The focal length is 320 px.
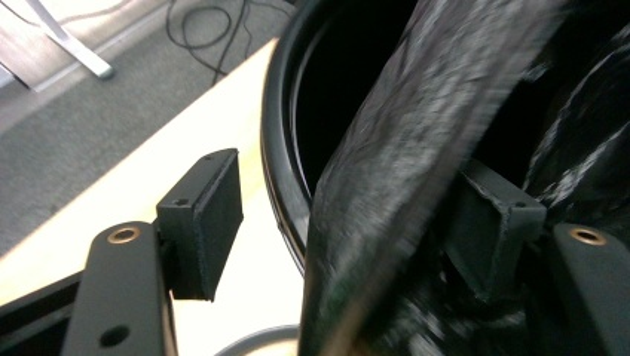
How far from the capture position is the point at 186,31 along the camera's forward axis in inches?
59.48

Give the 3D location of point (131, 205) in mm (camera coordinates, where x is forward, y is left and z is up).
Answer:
(395, 225, -35)

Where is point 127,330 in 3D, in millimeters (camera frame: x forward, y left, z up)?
(52, 30, -25)

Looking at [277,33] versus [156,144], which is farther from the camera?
[277,33]

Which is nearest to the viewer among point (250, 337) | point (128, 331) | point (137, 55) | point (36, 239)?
point (128, 331)

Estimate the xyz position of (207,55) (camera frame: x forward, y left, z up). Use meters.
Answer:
(1.425, 0.472, 0.543)

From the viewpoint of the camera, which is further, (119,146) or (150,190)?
(119,146)

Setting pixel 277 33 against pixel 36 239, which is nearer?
pixel 36 239

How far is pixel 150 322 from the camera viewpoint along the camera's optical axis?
0.05 metres

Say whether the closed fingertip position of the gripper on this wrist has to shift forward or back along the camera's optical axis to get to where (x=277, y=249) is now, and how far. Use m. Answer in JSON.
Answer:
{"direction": "forward", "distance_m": 0.249}

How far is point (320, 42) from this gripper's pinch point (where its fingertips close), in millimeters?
127

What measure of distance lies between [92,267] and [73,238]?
399 mm

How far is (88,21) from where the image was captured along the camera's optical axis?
1575 millimetres

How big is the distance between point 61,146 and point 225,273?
1.24m

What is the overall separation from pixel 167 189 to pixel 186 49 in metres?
1.27

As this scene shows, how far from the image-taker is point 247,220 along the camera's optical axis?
381 mm

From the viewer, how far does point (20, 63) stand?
1.45 metres

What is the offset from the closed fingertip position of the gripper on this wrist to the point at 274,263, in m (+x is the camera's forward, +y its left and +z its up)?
(0.243, 0.054, -0.089)

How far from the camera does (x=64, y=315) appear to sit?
65 mm

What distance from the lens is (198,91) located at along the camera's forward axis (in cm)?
132.8

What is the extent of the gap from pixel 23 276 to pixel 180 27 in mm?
1468

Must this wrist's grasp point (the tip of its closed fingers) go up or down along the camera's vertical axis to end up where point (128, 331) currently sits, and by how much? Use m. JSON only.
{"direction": "down", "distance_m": 0.018}

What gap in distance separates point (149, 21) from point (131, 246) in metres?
1.84

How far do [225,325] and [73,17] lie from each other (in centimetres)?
193.7

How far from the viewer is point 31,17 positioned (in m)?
1.56

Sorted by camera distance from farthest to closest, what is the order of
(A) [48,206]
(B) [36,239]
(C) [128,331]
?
(A) [48,206] → (B) [36,239] → (C) [128,331]

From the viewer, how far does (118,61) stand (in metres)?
1.43
